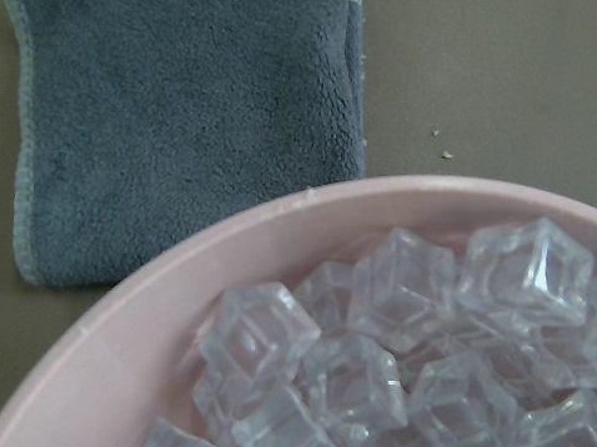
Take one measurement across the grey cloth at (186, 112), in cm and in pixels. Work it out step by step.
True size ≈ 12.8 cm
Edge pixels: (20, 131), (361, 94)
Size in pixels = sqrt((361 - 20)^2 + (131 - 94)^2) = 343 px
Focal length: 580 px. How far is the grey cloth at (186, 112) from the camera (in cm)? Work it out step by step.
Distance from the camera = focal length * true size / size in pixels = 580 * 12.8 / 343 = 21.6 cm
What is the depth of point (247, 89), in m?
0.221
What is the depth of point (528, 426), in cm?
15.4
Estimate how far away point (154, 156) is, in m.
0.213
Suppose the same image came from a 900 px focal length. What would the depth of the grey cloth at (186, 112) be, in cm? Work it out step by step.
Distance from the camera = focal length * true size / size in pixels = 900 * 12.8 / 343 = 33.6 cm
